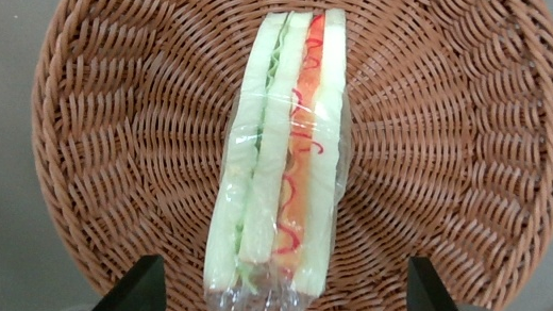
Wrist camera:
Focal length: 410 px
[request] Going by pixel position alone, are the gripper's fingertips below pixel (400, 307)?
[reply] No.
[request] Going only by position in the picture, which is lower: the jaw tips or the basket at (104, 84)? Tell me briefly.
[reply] The jaw tips are lower in the picture.
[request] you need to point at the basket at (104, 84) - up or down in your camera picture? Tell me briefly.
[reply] It's up.
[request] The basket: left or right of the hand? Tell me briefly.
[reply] For the basket, it's left.
